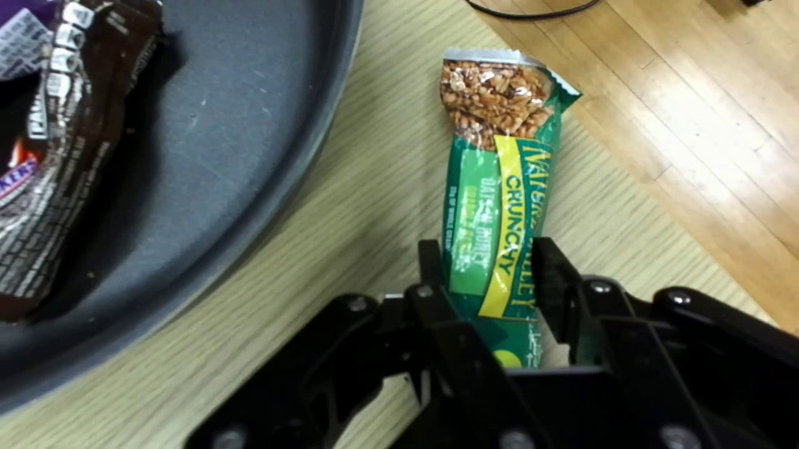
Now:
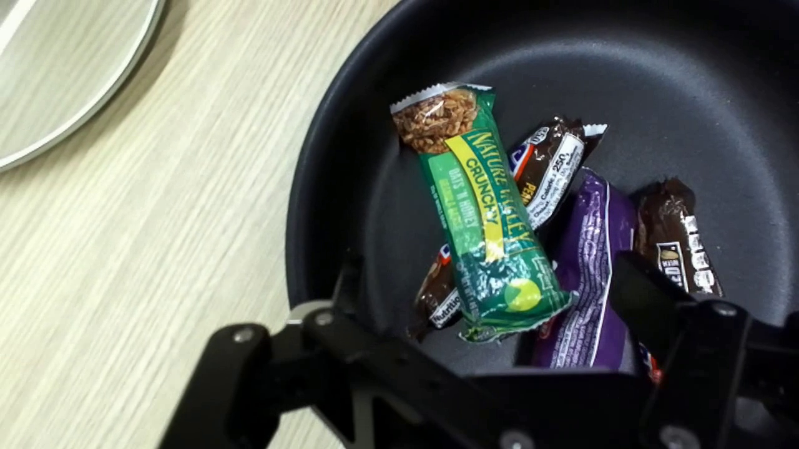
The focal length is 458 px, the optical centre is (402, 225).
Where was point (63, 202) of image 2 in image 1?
out of view
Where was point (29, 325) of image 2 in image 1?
out of view
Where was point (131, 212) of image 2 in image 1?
out of view
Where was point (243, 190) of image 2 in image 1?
out of view
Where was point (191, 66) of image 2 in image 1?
out of view
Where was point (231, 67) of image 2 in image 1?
out of view
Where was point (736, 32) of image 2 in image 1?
out of view
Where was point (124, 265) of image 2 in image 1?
out of view
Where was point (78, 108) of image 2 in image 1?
out of view
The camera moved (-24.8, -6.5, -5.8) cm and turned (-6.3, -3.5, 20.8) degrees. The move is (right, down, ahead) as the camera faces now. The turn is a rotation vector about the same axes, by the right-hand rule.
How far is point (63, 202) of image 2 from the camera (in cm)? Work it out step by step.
Same point in image 1: out of view, so can't triangulate
Depth by eye ≈ 25.3 cm
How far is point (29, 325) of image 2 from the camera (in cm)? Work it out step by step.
Same point in image 1: out of view, so can't triangulate
Depth by eye ≈ 24.6 cm
